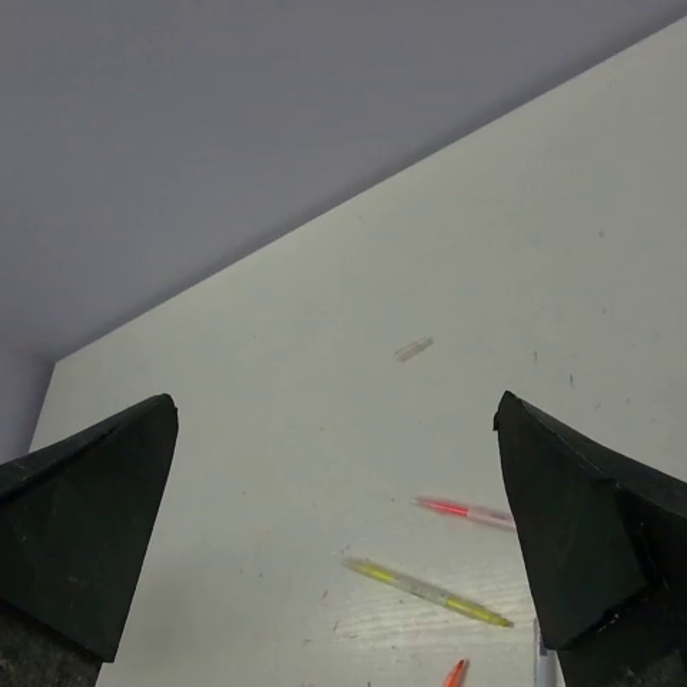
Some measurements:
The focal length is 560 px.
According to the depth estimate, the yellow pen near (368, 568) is 45 cm from the camera.
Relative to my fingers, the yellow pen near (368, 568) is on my right.
